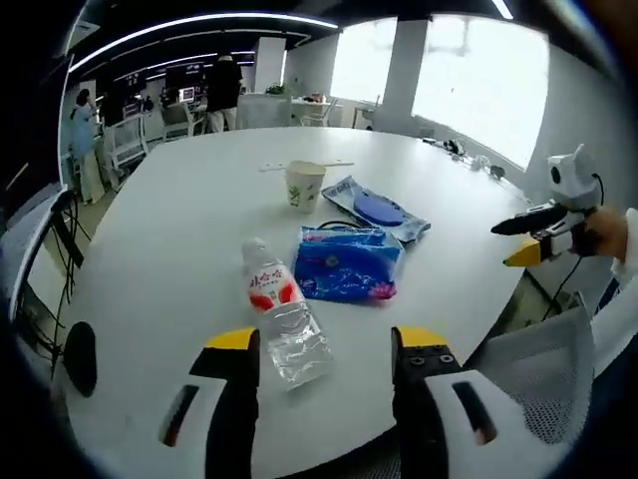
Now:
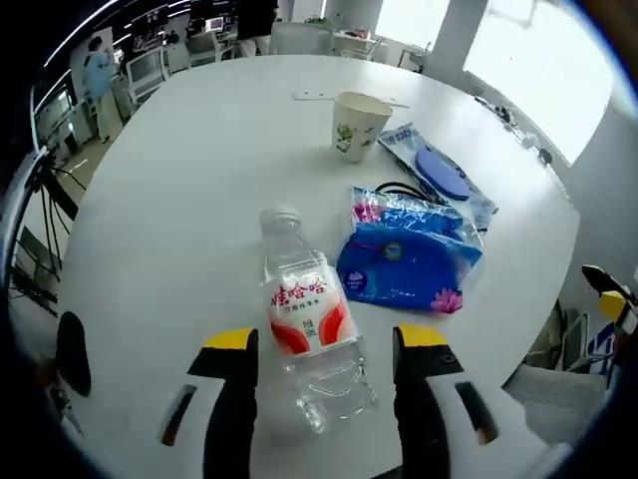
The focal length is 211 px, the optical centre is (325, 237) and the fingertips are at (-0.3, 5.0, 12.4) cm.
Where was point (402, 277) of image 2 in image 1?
[343, 278]
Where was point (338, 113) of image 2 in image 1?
[288, 178]
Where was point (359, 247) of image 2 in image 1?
[306, 261]
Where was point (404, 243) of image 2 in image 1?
[338, 254]
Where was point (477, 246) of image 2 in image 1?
[395, 247]
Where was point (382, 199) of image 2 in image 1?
[323, 230]
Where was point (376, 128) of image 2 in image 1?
[316, 185]
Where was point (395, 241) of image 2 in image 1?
[331, 254]
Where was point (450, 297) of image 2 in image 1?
[384, 288]
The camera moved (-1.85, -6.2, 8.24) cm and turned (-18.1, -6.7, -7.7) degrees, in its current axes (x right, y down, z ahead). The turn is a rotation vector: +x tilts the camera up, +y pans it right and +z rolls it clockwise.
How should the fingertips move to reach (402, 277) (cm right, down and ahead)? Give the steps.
Match in image 1: (343, 278)
Lens distortion: small
Without the rotation = (343, 278) rotated by (18.1, 6.7, 7.7) degrees = (367, 215)
Shift in y = 215 - 277 = -62 px
Pixels from centre = 215 - 237 = -22 px
Depth = (focal length × move down - pixels from centre × move ahead) / shift = (211 × (-6.2) - (-22) × 8.24) / (-62) = (-1308.2 - (-181.28)) / (-62) = -1126.92 / (-62) = 18.2 cm
Right of the camera ≈ 7.1 cm
Down from the camera ≈ 3.7 cm
From the fingertips = (right, down, depth) - fingertips = (7.1, 3.7, 18.2) - (-0.3, 5.0, 12.4) = (7.4, -1.3, 5.8) cm
If I closed now, would that point be between the fingertips? no
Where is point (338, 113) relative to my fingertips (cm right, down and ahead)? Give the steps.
Match in image 1: (288, 178)
Lens distortion: too large to triangulate
Depth by eye ≈ 21.8 cm
Right of the camera ≈ 1.6 cm
Down from the camera ≈ -14.6 cm
From the fingertips = (right, down, depth) - fingertips = (1.6, -14.6, 21.8) - (-0.3, 5.0, 12.4) = (1.9, -19.6, 9.4) cm
If I closed now, would that point be between the fingertips? no
